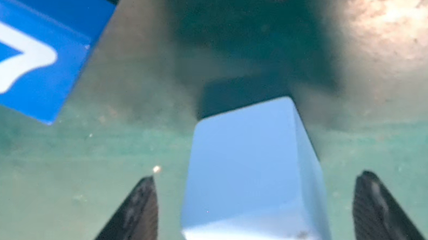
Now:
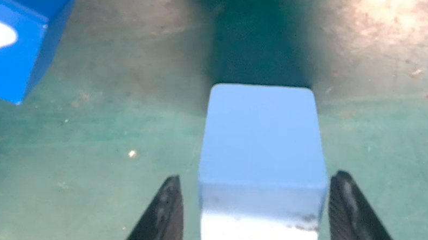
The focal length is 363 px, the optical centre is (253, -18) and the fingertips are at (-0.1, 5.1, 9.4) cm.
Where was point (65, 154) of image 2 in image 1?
[86, 167]
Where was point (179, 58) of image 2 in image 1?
[217, 77]
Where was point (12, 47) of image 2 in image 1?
[50, 67]
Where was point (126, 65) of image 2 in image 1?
[159, 82]
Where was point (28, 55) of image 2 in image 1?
[66, 76]
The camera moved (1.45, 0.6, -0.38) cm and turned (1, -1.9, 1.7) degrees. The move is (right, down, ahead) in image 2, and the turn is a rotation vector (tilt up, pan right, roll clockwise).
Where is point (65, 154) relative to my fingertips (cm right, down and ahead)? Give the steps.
Match in image 1: (86, 167)
Lens distortion: small
Corrected for the turn = (86, 167) rotated by (-1, 1.9, -1.7) degrees = (105, 177)
Shift in x = 105 − 65 = 40 px
Pixels from centre = 105 − 253 = -148 px
Depth = (focal length × move right − pixels from centre × move ahead) ÷ shift = (363 × 1.45 − (-148) × (-0.38)) ÷ 40 = (526.35 − 56.24) ÷ 40 = 470.11 ÷ 40 = 11.8 cm
Right of the camera ≈ -6.1 cm
Down from the camera ≈ 5.2 cm
From the fingertips = (right, down, depth) − fingertips = (-6.1, 5.2, 11.8) − (-0.1, 5.1, 9.4) = (-6.0, 0.1, 2.4) cm
Is that point where the fingertips would close? no
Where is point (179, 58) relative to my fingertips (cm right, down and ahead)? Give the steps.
Match in image 1: (217, 77)
Lens distortion: small
Corrected for the turn = (217, 77) rotated by (-1, 1.9, -1.7) degrees = (232, 84)
Shift in x = 232 − 179 = 53 px
Pixels from centre = 232 − 253 = -21 px
Depth = (focal length × move right − pixels from centre × move ahead) ÷ shift = (363 × 1.45 − (-21) × (-0.38)) ÷ 53 = (526.35 − 7.98) ÷ 53 = 518.37 ÷ 53 = 9.8 cm
Right of the camera = (x − centre x) × depth ÷ focal length = (179 − 253) × 9.8 ÷ 363 = -2.0 cm
Down from the camera = (y − centre y) × depth ÷ focal length = (58 − (-18)) × 9.8 ÷ 363 = 2.1 cm
From the fingertips = (right, down, depth) − fingertips = (-2.0, 2.1, 9.8) − (-0.1, 5.1, 9.4) = (-1.9, -3.0, 0.4) cm
Is that point where the fingertips would close? no
